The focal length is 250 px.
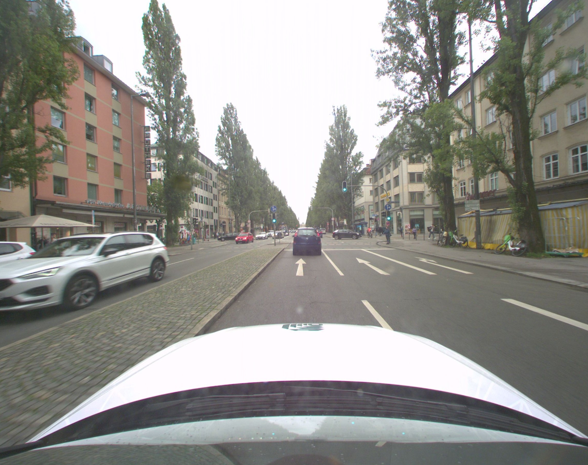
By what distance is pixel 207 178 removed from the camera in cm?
6223

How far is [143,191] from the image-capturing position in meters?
32.5

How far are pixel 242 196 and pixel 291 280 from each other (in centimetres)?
5515

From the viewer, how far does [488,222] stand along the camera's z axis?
48.2 feet

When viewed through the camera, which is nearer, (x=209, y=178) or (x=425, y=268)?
(x=425, y=268)

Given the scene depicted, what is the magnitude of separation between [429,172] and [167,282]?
59.6 ft

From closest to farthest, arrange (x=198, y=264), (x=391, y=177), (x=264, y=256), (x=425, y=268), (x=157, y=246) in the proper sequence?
(x=157, y=246) → (x=425, y=268) → (x=198, y=264) → (x=264, y=256) → (x=391, y=177)

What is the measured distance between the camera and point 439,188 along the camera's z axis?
60.3 ft

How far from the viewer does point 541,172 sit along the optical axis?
17.7 metres

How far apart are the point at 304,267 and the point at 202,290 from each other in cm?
478

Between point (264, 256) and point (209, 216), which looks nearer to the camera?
point (264, 256)

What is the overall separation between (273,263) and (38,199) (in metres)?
21.5

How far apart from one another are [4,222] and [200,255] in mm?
11198

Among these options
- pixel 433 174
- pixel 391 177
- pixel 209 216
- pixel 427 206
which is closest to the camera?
pixel 433 174

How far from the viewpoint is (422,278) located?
290 inches

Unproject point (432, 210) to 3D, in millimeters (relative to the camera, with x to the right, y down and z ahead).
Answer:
(24044, -3719, 42803)

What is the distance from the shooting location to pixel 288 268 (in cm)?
956

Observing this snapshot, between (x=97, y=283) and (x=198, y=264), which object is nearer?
(x=97, y=283)

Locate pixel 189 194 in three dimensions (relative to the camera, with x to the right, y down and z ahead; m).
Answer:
(-13.61, -4.85, 32.88)

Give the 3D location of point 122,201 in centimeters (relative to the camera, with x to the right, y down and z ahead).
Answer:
(-1954, -346, 2892)

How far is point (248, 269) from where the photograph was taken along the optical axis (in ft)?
28.8

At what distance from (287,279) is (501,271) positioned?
710 cm

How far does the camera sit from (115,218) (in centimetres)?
2791
